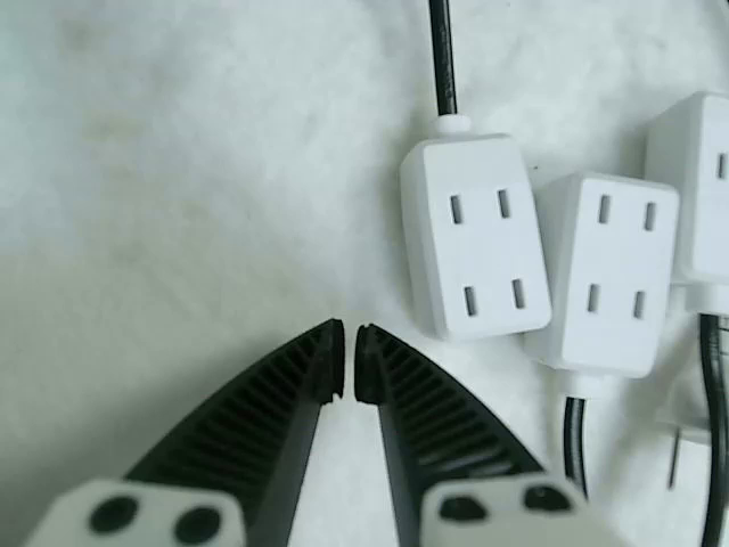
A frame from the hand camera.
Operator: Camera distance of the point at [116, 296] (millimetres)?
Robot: About 130 millimetres
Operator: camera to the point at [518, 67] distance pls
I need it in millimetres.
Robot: About 150 millimetres
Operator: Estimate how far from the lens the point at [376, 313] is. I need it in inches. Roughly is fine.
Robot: About 5 inches
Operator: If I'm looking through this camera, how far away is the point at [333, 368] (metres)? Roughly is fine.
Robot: About 0.12 metres
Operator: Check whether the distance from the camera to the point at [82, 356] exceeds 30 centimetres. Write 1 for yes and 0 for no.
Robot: 0
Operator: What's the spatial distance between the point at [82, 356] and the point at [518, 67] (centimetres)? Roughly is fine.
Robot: About 14 centimetres
